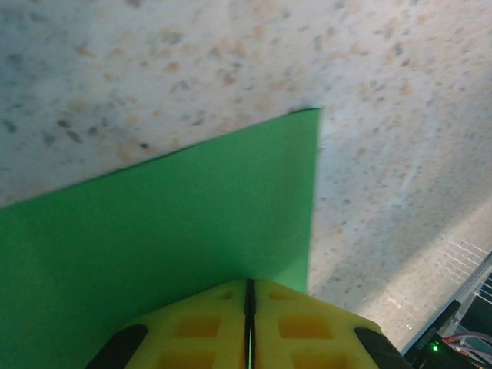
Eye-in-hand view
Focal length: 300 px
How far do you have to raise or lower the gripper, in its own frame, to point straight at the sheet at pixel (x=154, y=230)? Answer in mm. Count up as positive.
36
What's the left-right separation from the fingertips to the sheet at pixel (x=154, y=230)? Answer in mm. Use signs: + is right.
-20
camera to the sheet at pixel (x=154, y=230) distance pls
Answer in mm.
63
